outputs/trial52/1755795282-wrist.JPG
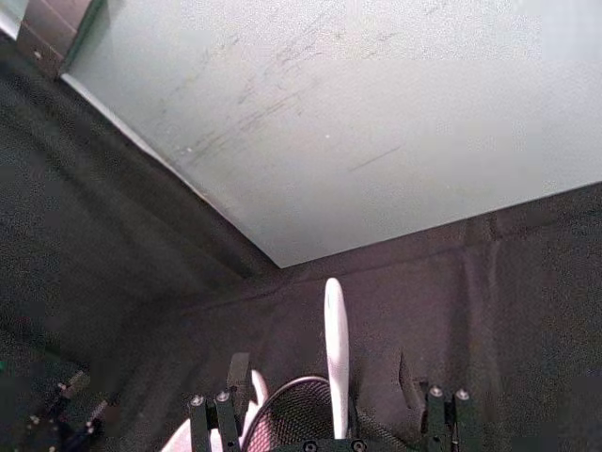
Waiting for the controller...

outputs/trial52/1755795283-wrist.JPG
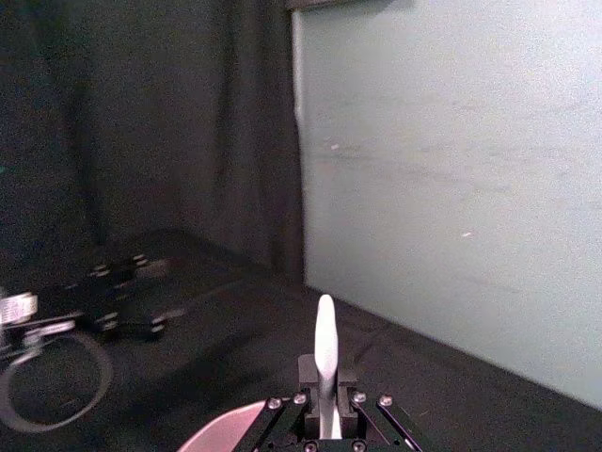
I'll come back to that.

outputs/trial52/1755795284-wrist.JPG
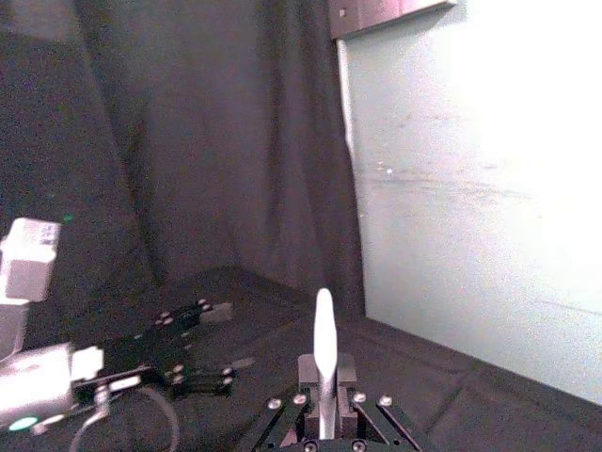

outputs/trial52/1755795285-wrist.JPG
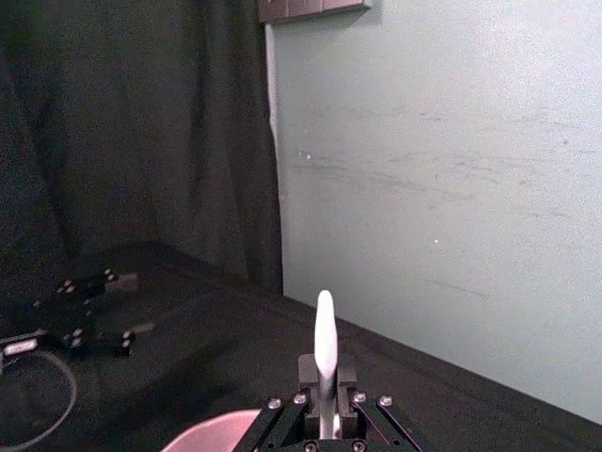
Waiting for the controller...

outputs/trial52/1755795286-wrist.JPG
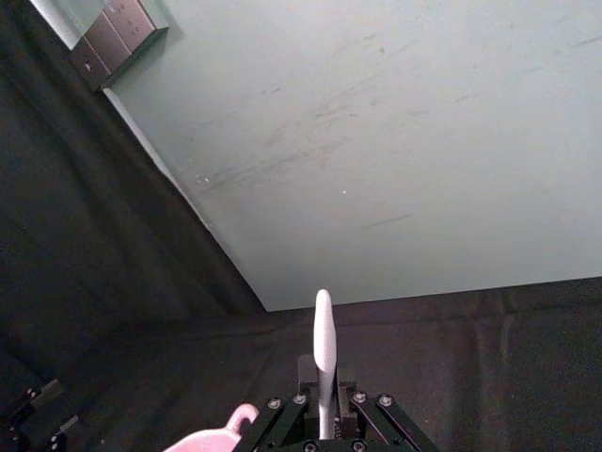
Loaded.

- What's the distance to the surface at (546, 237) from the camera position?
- about 25.8 inches
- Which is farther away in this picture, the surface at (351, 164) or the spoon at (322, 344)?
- the surface at (351, 164)
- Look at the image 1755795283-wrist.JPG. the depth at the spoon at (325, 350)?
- about 5.9 inches
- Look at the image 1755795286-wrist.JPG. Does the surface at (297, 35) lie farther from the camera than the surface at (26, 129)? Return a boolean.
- false
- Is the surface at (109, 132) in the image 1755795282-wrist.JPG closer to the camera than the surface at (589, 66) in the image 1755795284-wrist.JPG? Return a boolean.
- false
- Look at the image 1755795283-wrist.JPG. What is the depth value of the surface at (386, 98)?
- about 29.9 inches
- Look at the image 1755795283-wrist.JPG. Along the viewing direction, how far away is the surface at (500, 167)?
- about 25.8 inches
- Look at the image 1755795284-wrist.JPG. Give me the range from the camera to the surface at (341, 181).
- about 34.8 inches
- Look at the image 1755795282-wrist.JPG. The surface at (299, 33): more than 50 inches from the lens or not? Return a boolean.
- false
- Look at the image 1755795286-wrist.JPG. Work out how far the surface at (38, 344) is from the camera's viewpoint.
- about 32.0 inches
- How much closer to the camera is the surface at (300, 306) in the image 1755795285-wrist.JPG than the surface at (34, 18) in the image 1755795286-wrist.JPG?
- 7.4 inches
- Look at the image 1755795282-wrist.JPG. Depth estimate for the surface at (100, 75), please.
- about 31.6 inches
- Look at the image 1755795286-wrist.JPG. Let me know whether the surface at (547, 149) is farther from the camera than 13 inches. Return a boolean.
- true
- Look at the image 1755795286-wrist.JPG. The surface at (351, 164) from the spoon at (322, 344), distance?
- about 23.9 inches
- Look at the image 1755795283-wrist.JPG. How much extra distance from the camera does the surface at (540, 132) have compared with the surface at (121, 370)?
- about 6.0 inches
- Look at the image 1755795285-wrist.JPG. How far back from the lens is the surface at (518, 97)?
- about 23.5 inches
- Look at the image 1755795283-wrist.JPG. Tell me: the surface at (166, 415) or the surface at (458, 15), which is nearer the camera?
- the surface at (166, 415)
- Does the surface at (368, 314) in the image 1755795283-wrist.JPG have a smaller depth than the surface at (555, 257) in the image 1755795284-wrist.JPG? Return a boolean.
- true
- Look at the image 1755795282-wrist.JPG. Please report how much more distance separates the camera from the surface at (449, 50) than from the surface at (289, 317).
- about 3.3 inches
